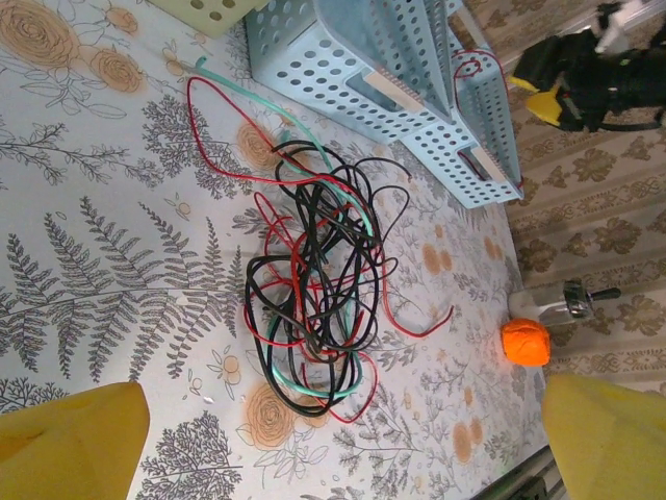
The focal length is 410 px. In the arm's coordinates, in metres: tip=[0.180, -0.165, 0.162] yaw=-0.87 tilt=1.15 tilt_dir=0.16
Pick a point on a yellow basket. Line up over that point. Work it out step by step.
Yellow basket: pixel (211, 18)
Going straight down, the gripper lands at: (94, 422)
Error right in the image ≈ 0.007 m
Error up in the image ≈ 0.264 m
Image right, in the arm's axes = (cos(yaw), sin(yaw)) = (cos(-0.87), sin(-0.87)) = (0.645, -0.764)
Image up, in the arm's axes = (-sin(yaw), cos(yaw)) = (0.764, 0.645)
Move = error right * image right + error up * image up = 0.007 * (0.645, -0.764) + 0.264 * (0.764, 0.645) = (0.206, 0.165) m
New position = tip + move = (0.180, -0.165) + (0.206, 0.165) = (0.386, 0.000) m
Distance to move = sqrt(0.206^2 + 0.165^2) = 0.264 m
Already lined up (within 0.02 m)? 0.264 >= 0.02, so no
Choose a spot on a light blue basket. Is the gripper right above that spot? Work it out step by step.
Light blue basket: pixel (348, 57)
Going straight down, the gripper lands at: (94, 422)
Error right in the image ≈ 0.091 m
Error up in the image ≈ 0.254 m
Image right, in the arm's axes = (cos(yaw), sin(yaw)) = (cos(-0.87), sin(-0.87)) = (0.645, -0.764)
Image up, in the arm's axes = (-sin(yaw), cos(yaw)) = (0.764, 0.645)
Move = error right * image right + error up * image up = 0.091 * (0.645, -0.764) + 0.254 * (0.764, 0.645) = (0.253, 0.094) m
New position = tip + move = (0.180, -0.165) + (0.253, 0.094) = (0.433, -0.071) m
Distance to move = sqrt(0.253^2 + 0.094^2) = 0.270 m
Lined up (within 0.02 m)? 0.270 >= 0.02, so no
